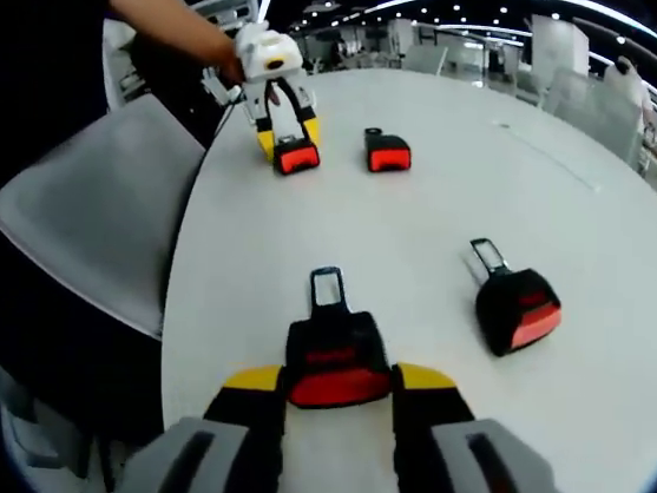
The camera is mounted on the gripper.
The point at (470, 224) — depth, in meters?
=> 0.195m
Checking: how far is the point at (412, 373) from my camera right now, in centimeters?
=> 9.2cm
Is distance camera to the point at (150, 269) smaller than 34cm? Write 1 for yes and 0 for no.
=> 1
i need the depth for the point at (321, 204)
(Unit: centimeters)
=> 24.0cm
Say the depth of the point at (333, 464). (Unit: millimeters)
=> 88mm
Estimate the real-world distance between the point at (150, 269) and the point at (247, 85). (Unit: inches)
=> 10.4in
